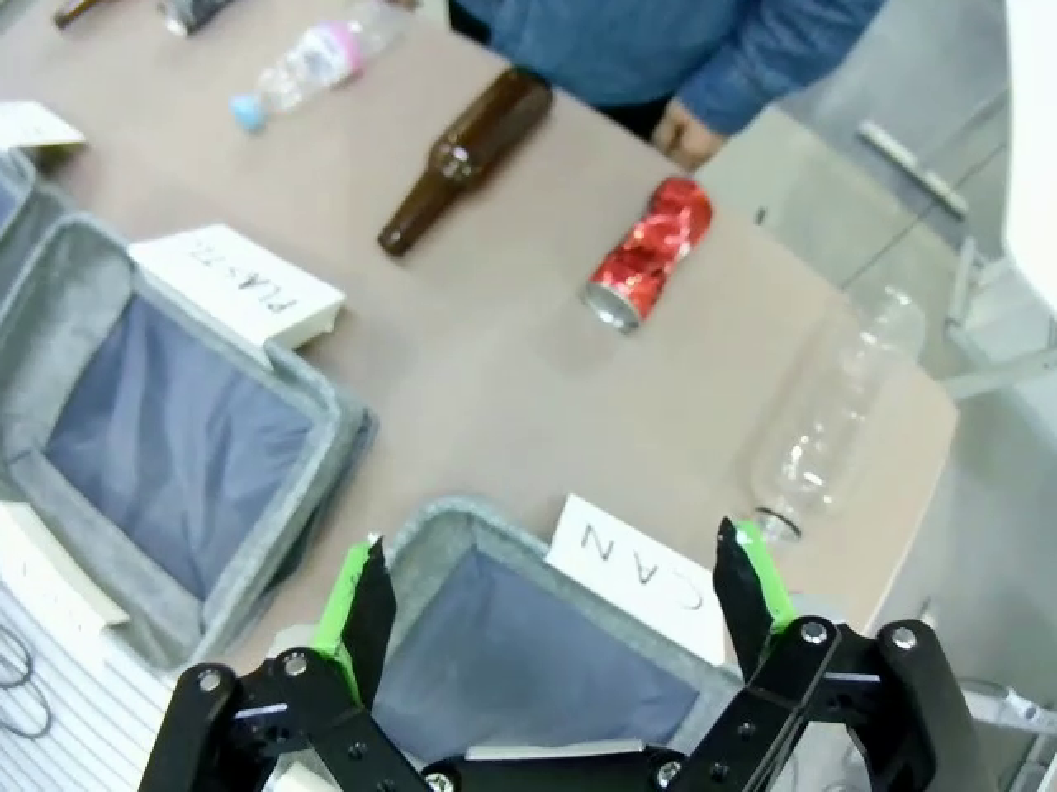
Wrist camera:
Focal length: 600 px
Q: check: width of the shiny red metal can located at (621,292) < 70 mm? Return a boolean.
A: true
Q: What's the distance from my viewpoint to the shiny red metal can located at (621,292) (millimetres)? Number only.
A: 424
